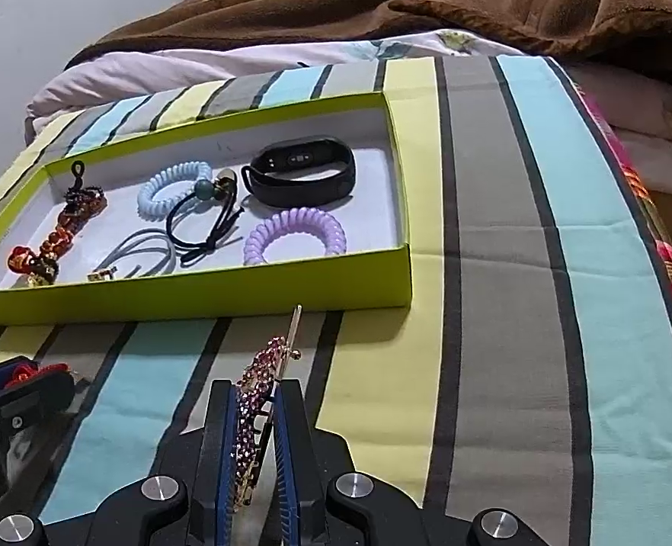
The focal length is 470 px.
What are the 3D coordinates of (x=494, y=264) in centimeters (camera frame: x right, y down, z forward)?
(7.4, -0.4, 21.0)

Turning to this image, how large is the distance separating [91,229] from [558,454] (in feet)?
0.994

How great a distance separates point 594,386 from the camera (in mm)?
156

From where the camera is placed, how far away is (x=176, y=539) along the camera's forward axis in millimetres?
66

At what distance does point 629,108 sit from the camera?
1.439ft

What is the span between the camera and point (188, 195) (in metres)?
0.281

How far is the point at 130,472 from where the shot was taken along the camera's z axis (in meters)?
0.162

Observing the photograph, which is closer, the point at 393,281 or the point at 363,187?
the point at 393,281

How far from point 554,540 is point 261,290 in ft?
0.496

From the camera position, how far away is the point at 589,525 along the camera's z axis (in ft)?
0.396

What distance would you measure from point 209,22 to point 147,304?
0.683 metres

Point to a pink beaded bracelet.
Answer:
(254, 415)

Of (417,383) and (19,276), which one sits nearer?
(417,383)

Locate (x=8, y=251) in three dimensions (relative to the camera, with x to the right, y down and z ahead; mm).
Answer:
(-236, -17, 282)

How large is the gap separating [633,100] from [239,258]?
0.480 meters

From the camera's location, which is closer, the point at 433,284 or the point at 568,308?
the point at 568,308

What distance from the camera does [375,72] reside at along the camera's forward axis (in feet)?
1.271

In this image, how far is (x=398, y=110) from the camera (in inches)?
13.01
